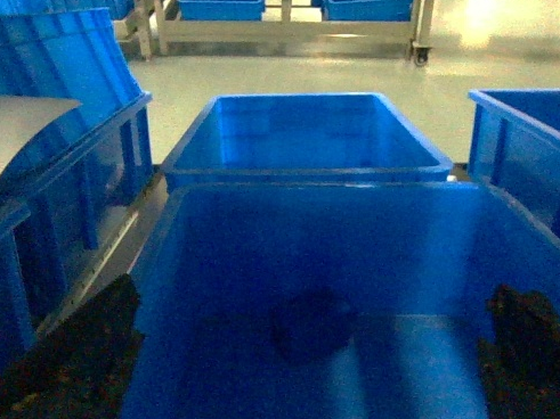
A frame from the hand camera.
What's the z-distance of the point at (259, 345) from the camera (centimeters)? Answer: 46.7 cm
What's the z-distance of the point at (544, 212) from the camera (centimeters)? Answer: 63.4 cm
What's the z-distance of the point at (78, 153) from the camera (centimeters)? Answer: 55.2 cm
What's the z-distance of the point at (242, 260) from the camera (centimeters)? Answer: 48.6 cm
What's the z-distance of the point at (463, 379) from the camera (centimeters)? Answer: 42.8 cm
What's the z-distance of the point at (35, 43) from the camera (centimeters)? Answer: 54.1 cm
